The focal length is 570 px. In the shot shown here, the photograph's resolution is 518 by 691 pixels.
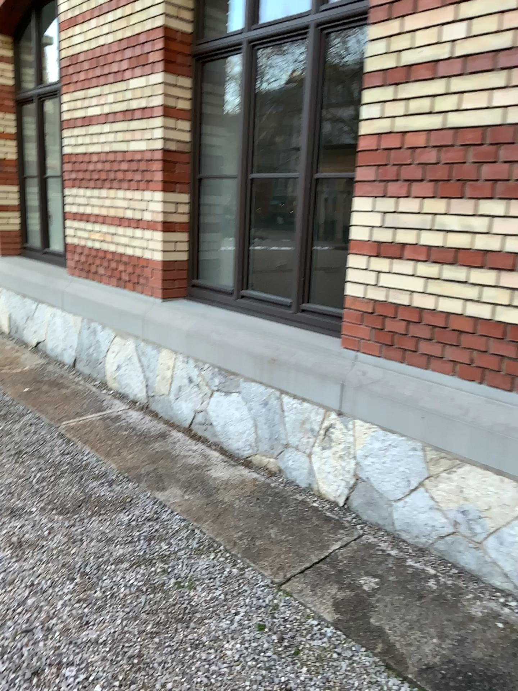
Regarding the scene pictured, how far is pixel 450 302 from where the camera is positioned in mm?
2516

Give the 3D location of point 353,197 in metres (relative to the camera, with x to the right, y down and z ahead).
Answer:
(0.47, -0.70, 2.83)

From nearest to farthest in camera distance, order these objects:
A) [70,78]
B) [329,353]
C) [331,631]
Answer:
[331,631] → [329,353] → [70,78]

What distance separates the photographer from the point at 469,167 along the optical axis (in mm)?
2371

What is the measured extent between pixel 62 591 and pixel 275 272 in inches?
86.0

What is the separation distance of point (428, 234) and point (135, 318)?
248 cm

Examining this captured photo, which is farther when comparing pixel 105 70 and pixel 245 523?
pixel 105 70

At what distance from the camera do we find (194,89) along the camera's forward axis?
13.4 ft

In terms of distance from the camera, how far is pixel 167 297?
14.2 feet

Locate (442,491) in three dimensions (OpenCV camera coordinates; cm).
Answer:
(82, 68, 255)

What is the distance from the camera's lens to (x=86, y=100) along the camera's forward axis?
4727 mm

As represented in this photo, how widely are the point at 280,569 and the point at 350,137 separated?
7.09 ft

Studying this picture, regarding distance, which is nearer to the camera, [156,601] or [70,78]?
[156,601]

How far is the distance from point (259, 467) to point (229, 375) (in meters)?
0.59

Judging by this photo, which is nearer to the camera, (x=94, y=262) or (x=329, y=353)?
(x=329, y=353)

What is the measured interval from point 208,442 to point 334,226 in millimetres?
1614

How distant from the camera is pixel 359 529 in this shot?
2822 millimetres

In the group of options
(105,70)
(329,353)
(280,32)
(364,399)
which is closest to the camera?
(364,399)

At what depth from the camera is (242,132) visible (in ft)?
12.1

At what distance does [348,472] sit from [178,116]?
273 centimetres

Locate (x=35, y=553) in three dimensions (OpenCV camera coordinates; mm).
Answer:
(-1000, 966, 2564)

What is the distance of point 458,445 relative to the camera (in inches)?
97.1

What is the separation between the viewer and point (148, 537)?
2713mm
